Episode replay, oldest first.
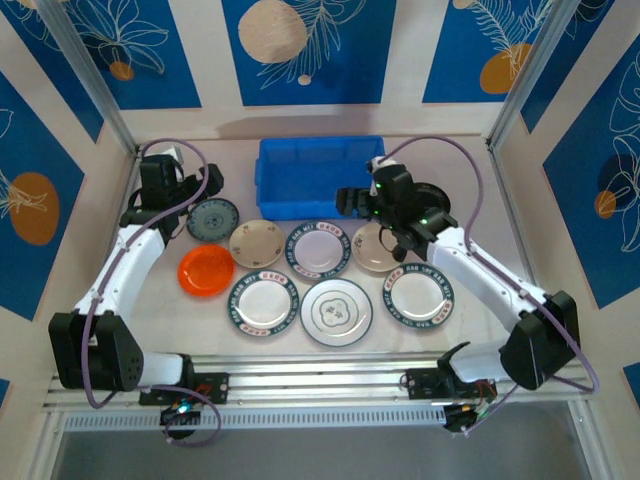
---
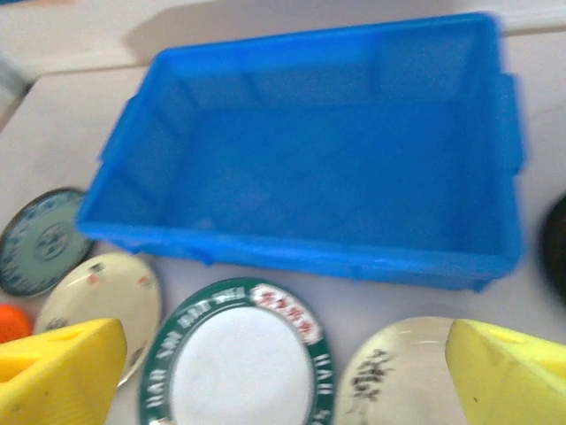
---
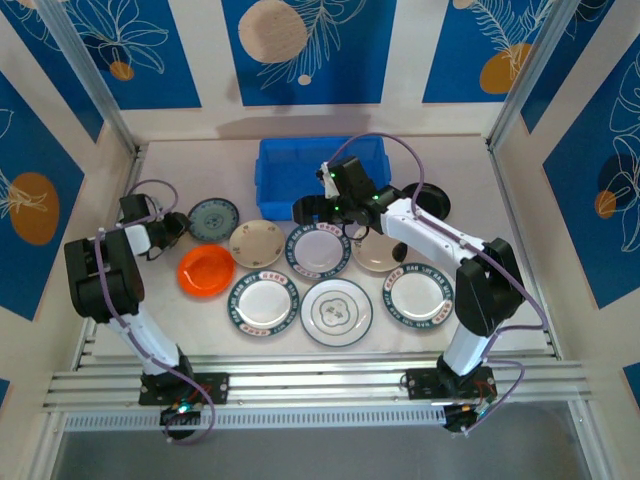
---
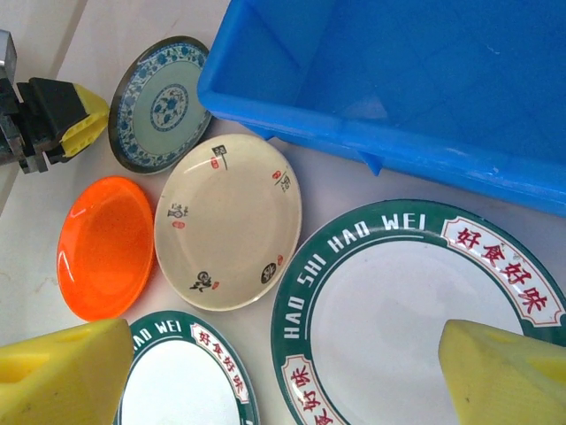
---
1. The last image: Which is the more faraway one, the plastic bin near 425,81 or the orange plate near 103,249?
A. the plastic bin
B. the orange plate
B. the orange plate
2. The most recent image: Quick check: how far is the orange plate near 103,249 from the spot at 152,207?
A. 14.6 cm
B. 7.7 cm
B. 7.7 cm
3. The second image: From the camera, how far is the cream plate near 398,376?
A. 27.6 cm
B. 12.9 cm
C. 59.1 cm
A. 27.6 cm
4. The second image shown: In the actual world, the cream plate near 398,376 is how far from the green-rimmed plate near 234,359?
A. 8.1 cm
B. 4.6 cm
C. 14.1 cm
C. 14.1 cm
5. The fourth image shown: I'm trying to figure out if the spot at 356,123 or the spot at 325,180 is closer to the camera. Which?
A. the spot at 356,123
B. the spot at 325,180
A. the spot at 356,123
